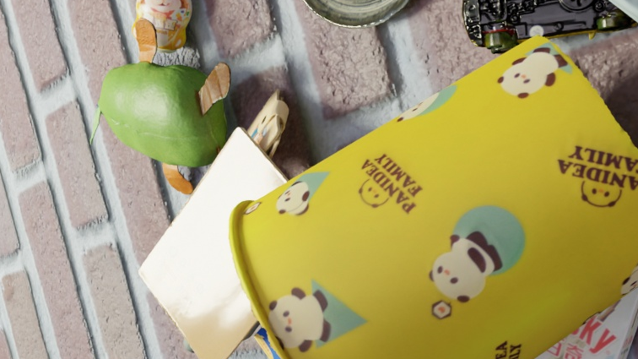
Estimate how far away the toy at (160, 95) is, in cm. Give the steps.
Edge pixels: (106, 74), (226, 141)
Actual size ~ 15.7 cm
Size in the image = sqrt((226 - 106)**2 + (141 - 74)**2) = 137 px
Focal length ~ 770 px
Depth = focal length * actual size / size in the image = 770 * 15.7 / 137 = 88.2 cm
